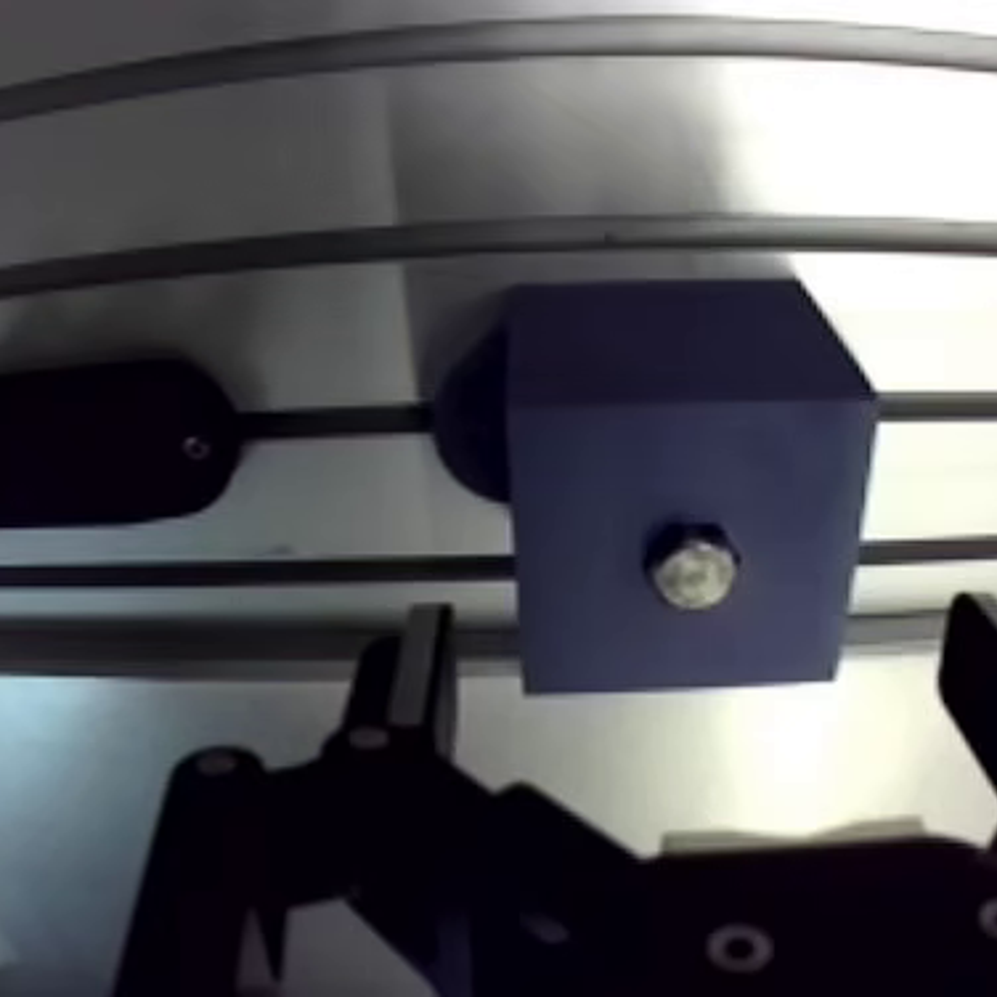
> How wide must the gripper open to fit around the metal bolt at [688, 555]?
1.8cm
> How wide is the matte blue plastic cube-shaped block, for grasping purposes?
7.3cm
> Roughly how far is the metal bolt at [688, 555] from the matte blue plastic cube-shaped block at [688, 393] in the actual scene?
3.3cm
